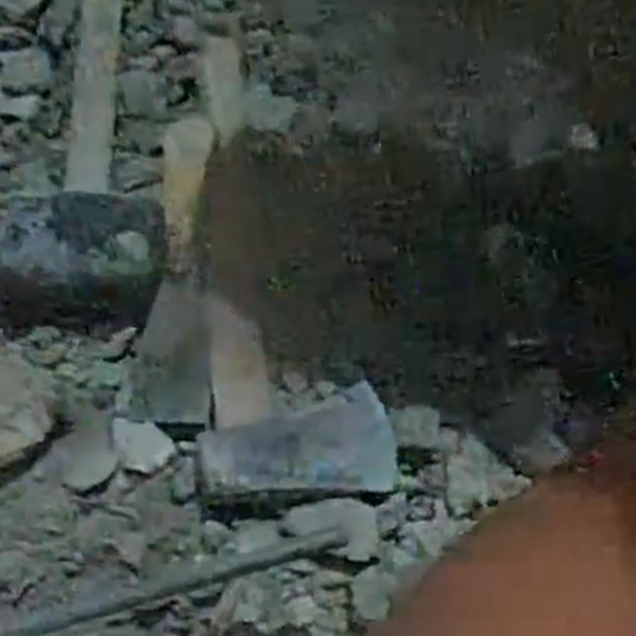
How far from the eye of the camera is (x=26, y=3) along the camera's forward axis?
689mm

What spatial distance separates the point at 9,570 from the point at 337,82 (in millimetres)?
392

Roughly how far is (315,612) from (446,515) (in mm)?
87

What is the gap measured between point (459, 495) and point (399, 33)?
35.4 centimetres

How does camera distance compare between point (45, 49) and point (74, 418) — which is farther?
point (45, 49)

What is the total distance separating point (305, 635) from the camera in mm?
477

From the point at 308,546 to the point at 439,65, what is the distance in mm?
371

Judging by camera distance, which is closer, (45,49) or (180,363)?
(180,363)

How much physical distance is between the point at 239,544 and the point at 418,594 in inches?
3.58

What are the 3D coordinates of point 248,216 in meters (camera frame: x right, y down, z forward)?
(-0.039, -0.056, 0.563)

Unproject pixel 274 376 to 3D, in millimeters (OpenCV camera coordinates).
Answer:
(-23, 31, 529)

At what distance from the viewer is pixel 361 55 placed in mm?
712

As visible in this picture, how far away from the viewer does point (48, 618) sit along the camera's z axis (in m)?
0.469

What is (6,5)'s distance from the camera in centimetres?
69.1

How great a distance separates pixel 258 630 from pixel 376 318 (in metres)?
0.182

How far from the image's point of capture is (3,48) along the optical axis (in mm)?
671

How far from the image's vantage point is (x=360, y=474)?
503mm

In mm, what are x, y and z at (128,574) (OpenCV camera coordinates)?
(-92, 125, 480)

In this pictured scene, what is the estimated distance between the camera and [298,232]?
0.570m

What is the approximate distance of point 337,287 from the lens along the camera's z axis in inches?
22.15
